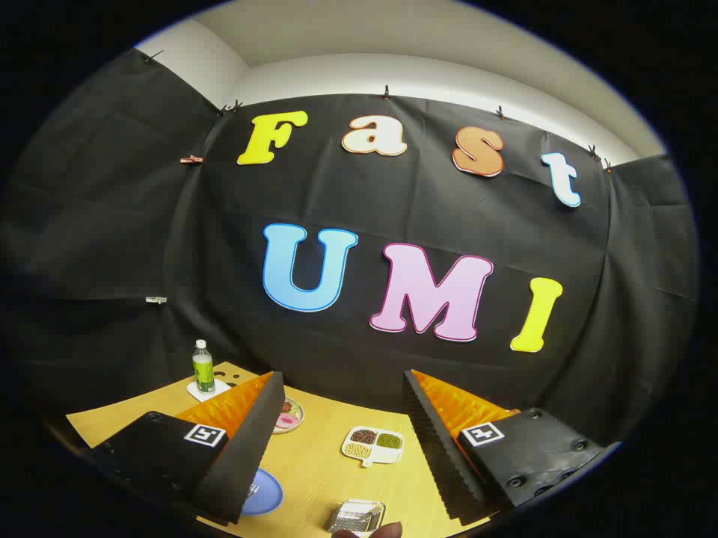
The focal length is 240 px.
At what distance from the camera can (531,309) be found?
684mm

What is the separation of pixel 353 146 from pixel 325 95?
1.304 ft

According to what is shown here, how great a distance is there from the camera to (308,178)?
0.826m

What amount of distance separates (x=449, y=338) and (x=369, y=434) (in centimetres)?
42.6

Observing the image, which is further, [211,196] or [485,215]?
[211,196]

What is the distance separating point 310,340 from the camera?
0.815 meters

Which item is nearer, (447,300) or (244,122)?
(447,300)

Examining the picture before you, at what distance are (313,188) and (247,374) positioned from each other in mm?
853

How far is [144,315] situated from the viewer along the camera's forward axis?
29.72 inches

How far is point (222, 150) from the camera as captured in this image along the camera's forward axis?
0.909 m

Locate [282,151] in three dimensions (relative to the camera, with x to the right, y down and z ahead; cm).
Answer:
(-30.1, -54.9, 84.9)

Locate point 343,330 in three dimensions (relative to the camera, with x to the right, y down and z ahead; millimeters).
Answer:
(-50, 236, 795)

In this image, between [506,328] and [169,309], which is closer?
[506,328]

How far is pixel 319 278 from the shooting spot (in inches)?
31.90

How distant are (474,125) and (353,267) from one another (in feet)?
2.614

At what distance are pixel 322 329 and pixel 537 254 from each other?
806 mm

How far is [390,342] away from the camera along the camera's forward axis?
0.767m

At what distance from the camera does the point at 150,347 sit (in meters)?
0.765

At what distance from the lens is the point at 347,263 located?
795 millimetres

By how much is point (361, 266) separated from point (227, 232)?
0.568m

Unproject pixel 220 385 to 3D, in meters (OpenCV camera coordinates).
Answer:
(-0.473, 0.457, 0.651)
